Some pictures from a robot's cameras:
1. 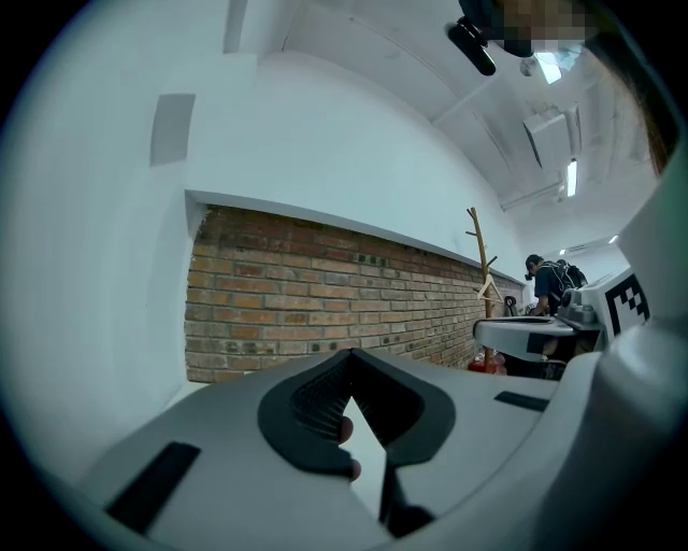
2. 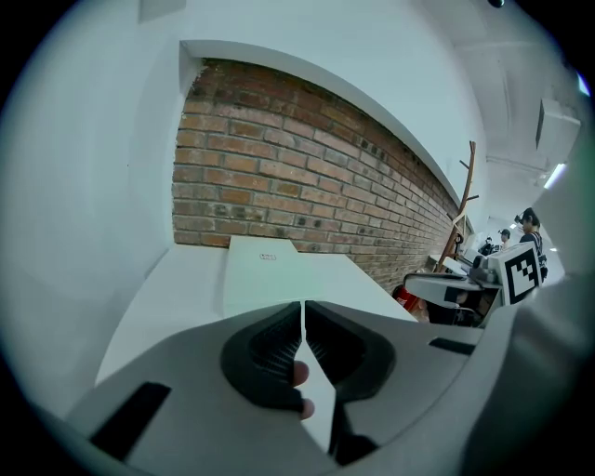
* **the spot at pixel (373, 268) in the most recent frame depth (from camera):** 35.7 inches
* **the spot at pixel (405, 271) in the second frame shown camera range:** 45.7 inches
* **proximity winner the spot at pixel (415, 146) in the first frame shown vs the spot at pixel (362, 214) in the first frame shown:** The spot at pixel (362, 214) in the first frame shown
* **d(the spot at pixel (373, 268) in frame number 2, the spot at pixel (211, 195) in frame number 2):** 40.2 inches
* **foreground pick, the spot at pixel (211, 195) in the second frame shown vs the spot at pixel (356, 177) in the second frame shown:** The spot at pixel (211, 195) in the second frame shown
